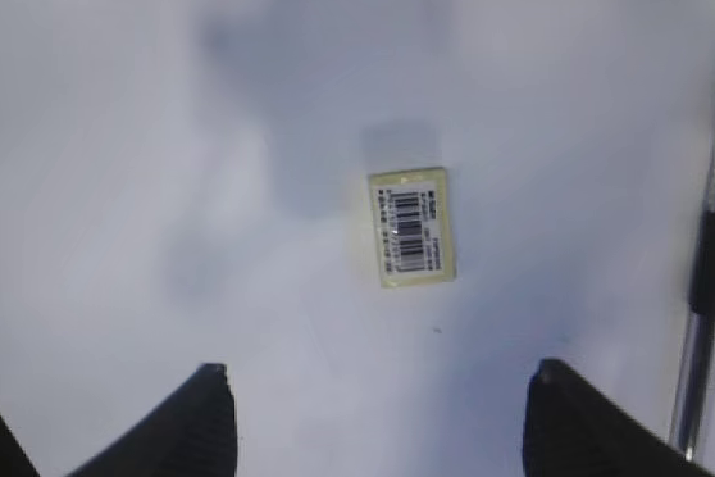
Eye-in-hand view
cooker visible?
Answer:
No
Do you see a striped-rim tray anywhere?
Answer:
No
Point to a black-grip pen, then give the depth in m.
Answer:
<714, 273>, 0.186 meters
